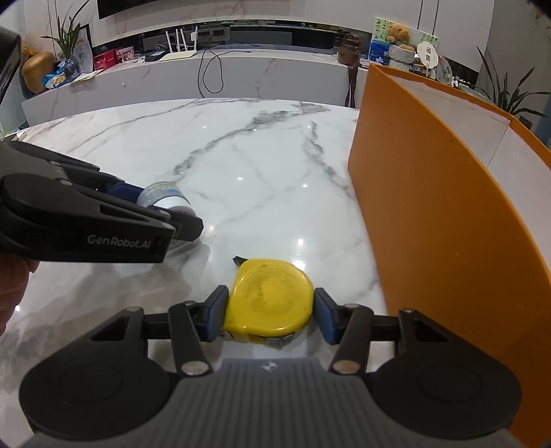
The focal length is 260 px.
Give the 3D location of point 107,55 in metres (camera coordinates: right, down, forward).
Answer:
(-1.101, -1.188, 1.160)

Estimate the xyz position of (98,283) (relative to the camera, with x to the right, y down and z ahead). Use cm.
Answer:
(-13.4, 4.0, 16.4)

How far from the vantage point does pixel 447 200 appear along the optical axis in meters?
0.098

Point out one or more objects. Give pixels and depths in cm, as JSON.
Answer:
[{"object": "yellow tape measure", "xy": [270, 298], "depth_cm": 12.8}]

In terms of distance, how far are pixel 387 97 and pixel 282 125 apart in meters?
0.185

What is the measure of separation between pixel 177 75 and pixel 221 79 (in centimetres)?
25.1

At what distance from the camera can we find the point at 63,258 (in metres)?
0.076

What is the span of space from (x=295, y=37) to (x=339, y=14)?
28.3 centimetres

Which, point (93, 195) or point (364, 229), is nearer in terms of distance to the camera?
point (93, 195)

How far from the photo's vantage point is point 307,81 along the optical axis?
1.089m

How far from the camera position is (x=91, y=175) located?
0.145 meters

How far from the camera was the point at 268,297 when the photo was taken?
0.129 metres

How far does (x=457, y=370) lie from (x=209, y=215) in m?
0.201

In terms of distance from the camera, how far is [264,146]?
285 mm

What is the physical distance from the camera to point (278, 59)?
1.023 meters

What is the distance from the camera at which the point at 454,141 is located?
90mm

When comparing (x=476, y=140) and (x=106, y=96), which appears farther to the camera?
(x=106, y=96)

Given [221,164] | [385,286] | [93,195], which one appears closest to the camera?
[93,195]
